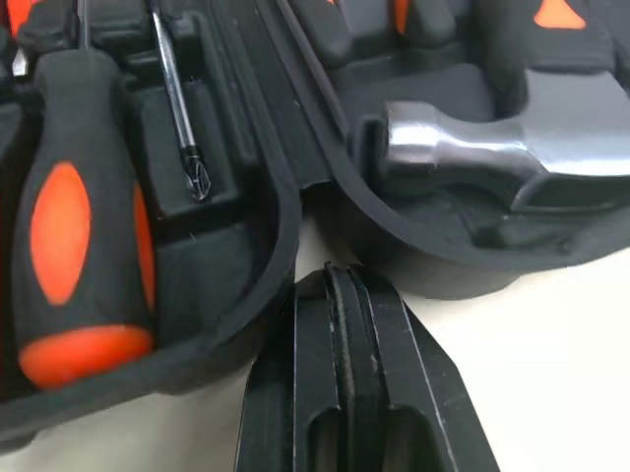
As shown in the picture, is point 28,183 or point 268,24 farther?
point 268,24

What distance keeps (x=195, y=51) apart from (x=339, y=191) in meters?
0.074

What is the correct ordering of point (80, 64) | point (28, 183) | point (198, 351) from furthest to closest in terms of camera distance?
point (80, 64)
point (28, 183)
point (198, 351)

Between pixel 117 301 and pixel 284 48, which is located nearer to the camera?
pixel 117 301

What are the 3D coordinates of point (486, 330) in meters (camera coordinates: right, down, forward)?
(0.045, 0.024, 0.099)

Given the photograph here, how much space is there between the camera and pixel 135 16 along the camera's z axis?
0.125 metres

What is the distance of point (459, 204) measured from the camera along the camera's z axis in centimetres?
9.2

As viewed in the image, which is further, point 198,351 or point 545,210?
point 545,210

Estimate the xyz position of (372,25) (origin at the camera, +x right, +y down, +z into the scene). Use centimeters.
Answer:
(1.9, -6.9, 12.5)

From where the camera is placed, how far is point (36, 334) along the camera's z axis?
70mm

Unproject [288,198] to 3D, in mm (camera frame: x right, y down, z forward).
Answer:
(-5, -8, 81)

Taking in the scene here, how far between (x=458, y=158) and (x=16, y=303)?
0.314 feet

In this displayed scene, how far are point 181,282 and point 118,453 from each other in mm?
41

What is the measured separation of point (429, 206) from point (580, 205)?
0.034 meters

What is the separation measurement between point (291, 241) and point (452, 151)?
4.3 cm

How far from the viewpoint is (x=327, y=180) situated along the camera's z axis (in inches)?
3.35

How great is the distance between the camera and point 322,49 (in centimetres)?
11.7

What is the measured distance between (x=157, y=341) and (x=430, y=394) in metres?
0.061

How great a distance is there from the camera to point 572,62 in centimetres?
9.7

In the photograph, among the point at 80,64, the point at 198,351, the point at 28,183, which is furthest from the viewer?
the point at 80,64

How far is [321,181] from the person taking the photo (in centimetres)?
8.5

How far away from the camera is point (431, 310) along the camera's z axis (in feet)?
0.335

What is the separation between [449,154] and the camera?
8.7cm
